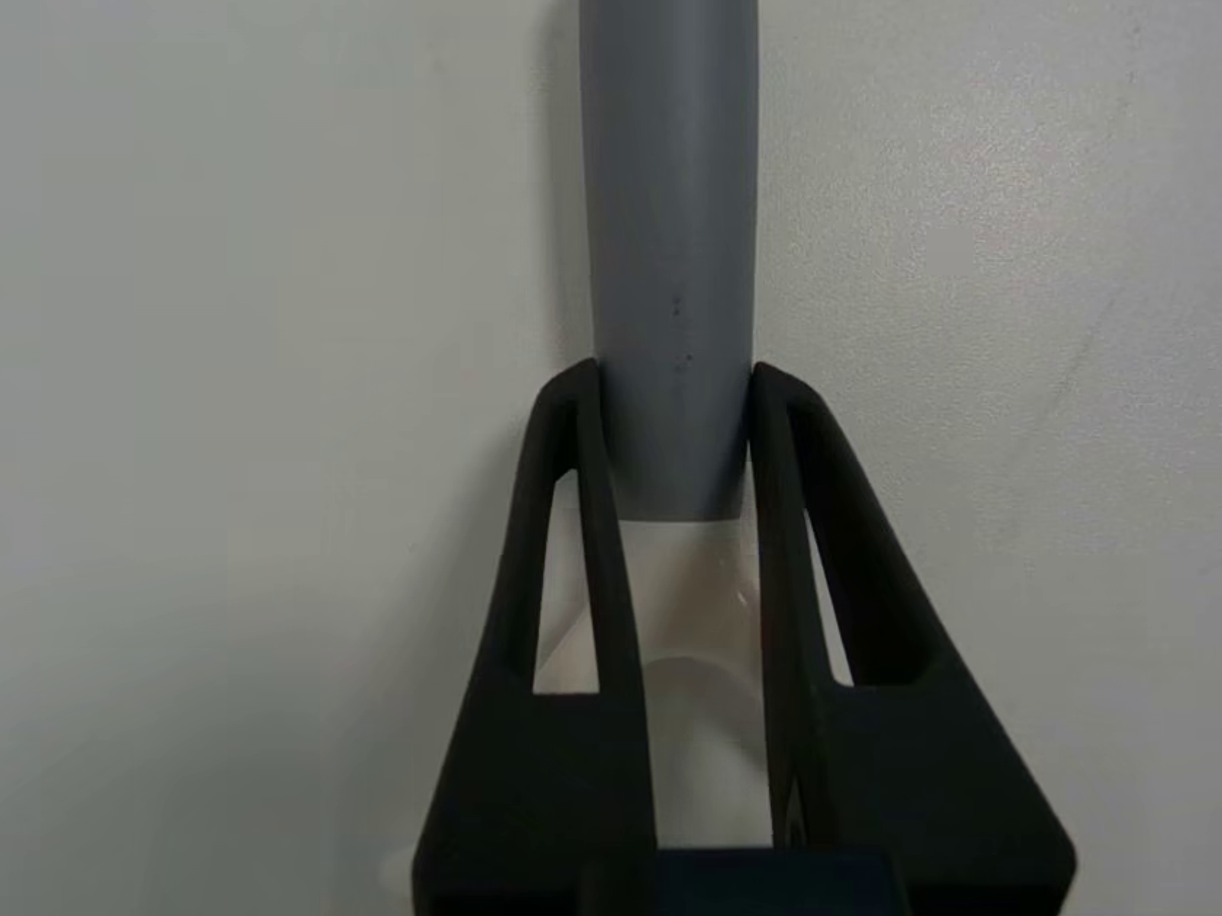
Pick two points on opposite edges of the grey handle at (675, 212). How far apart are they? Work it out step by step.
True size ~ 2.2 cm
Edge pixels: (586, 212), (756, 212)
Apparent size = 756 - 586 = 170 px
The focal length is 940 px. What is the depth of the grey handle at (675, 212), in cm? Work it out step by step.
Distance = focal length * true size / apparent size = 940 * 2.2 / 170 = 12.2 cm
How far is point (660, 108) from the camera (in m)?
0.113
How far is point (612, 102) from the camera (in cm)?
11.5
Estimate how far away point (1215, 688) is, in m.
0.138
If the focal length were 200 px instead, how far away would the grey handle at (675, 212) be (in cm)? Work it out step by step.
Distance = focal length * true size / apparent size = 200 * 2.2 / 170 = 2.6 cm
